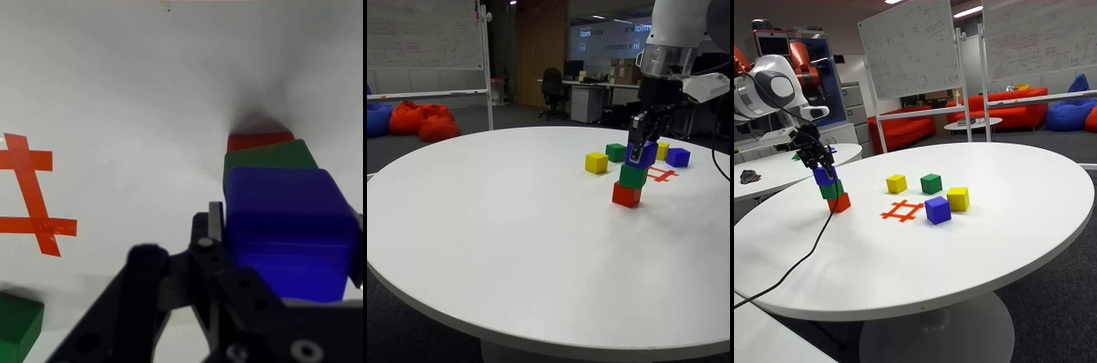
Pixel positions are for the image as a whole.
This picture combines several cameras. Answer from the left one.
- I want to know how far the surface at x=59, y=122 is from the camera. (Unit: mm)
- 283 millimetres
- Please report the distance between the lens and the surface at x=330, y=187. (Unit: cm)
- 15.6 centimetres
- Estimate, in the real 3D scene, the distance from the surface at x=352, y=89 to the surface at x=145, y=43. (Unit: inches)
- 6.0 inches
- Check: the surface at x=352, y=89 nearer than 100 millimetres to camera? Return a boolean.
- false
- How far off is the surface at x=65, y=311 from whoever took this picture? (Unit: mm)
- 383 millimetres
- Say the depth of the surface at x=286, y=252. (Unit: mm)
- 134 millimetres
